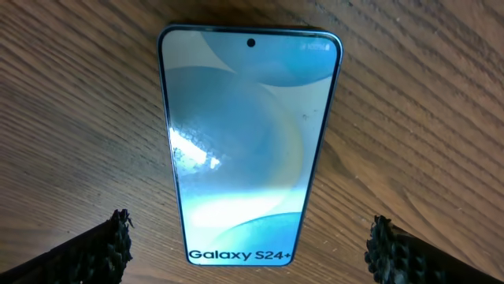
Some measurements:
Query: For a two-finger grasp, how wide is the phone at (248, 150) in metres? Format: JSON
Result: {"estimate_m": 0.076}
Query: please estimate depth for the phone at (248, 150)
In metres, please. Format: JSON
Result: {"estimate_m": 0.129}
